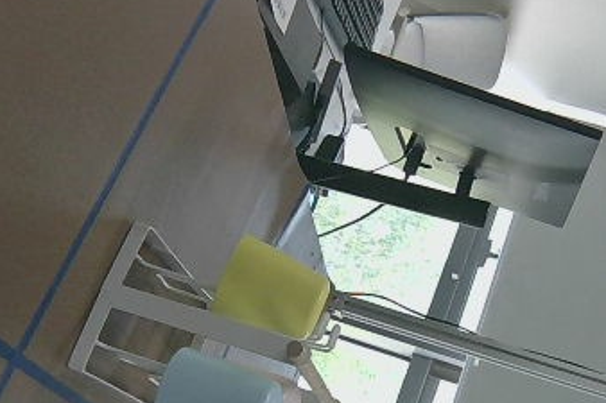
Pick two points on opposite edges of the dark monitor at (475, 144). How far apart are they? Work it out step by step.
Physical span ≈ 31.2 cm
Opposite edges: (359, 105), (582, 181)
Span in pixels = √((582 - 359)² + (181 - 105)²) = 236 px
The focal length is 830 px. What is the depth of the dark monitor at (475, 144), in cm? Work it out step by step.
Depth = focal length · physical span / span in pixels = 830 · 31.2 / 236 = 109.7 cm
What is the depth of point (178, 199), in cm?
75.5
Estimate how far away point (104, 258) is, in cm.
66.4
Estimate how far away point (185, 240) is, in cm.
80.0
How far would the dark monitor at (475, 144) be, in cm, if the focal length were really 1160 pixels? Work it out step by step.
Depth = focal length · physical span / span in pixels = 1160 · 31.2 / 236 = 153.4 cm
